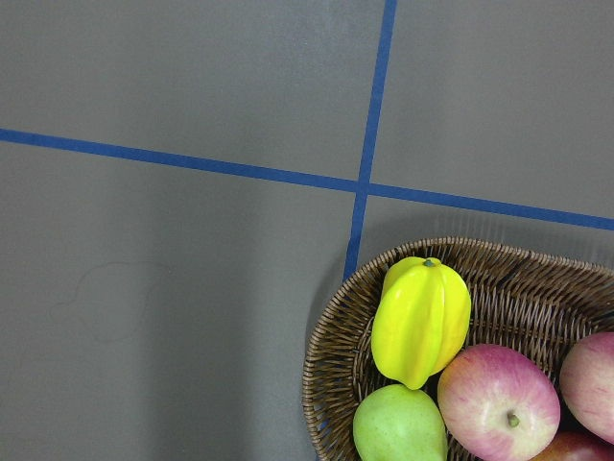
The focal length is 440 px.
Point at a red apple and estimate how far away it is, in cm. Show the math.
Pixel: (500, 407)
Edge pixels: (460, 443), (536, 366)
Apparent span = sqrt((536 - 460)^2 + (443 - 366)^2) = 108 px
Physical span ≈ 7.9 cm
Depth = focal length * physical span / apparent span = 440 * 7.9 / 108 = 32.2 cm
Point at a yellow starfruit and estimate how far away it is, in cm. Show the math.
Pixel: (420, 322)
Edge pixels: (405, 384), (437, 259)
Apparent span = sqrt((437 - 405)^2 + (384 - 259)^2) = 129 px
Physical span ≈ 9.9 cm
Depth = focal length * physical span / apparent span = 440 * 9.9 / 129 = 33.8 cm
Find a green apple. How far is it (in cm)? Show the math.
Pixel: (399, 426)
Edge pixels: (353, 422), (443, 422)
Apparent span = 443 - 353 = 90 px
Physical span ≈ 6.9 cm
Depth = focal length * physical span / apparent span = 440 * 6.9 / 90 = 33.7 cm
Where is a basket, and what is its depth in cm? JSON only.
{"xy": [535, 302], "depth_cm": 37.4}
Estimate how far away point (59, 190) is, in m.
0.378
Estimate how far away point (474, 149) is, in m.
0.383
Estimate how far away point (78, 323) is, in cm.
38.0
